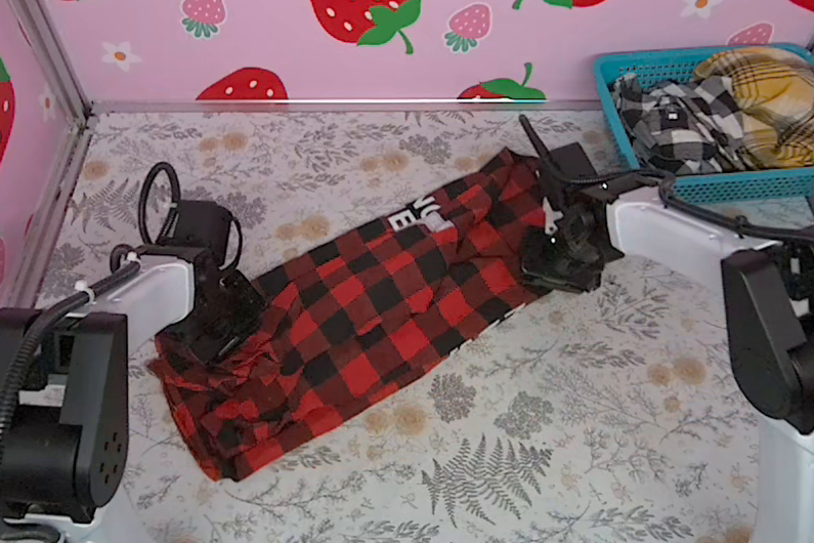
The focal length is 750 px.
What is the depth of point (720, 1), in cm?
112.6
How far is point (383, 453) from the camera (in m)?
0.878
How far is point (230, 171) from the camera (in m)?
1.152
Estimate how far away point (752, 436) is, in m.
0.893
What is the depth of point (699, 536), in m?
0.820
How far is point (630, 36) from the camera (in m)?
1.184
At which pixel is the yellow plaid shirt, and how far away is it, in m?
(785, 109), 1.090 m
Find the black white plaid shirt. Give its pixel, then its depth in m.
(694, 127), 1.079 m
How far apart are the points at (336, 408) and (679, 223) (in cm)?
46.1
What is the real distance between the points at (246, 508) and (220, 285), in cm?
27.0
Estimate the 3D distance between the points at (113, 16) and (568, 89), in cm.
73.5
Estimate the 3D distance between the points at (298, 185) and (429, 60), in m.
0.295
